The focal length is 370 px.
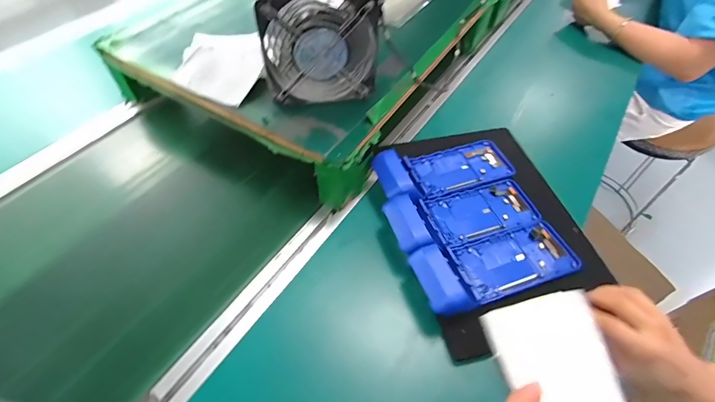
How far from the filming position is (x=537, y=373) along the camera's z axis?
10.24 inches

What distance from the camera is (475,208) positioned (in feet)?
1.800

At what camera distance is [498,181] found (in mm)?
580

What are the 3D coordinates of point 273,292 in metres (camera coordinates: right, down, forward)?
(-0.114, 0.124, 0.497)

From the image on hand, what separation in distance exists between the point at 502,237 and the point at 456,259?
0.279 feet

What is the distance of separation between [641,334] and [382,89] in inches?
17.80

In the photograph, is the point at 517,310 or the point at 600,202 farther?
the point at 600,202

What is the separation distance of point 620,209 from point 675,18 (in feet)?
3.136

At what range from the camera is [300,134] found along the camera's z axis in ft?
1.661

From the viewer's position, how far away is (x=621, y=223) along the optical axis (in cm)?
163.4

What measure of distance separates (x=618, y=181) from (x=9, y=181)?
1970 mm

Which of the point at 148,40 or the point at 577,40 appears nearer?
the point at 148,40

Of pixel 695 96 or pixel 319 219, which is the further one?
pixel 695 96

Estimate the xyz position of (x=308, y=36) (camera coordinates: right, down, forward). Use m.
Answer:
(-0.062, -0.208, 0.464)

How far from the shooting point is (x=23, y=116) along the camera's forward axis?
1240 millimetres

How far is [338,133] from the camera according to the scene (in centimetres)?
51.0

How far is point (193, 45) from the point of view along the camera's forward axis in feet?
2.031

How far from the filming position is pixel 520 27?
91.7 cm

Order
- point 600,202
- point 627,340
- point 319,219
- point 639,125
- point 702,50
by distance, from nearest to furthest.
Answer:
point 627,340 < point 319,219 < point 702,50 < point 639,125 < point 600,202

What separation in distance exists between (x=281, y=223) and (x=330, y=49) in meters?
0.367

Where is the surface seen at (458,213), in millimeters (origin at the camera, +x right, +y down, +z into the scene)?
(148, 18, 540)

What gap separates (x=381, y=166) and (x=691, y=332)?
1067 mm

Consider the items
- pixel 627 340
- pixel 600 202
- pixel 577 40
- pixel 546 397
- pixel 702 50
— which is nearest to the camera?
pixel 546 397
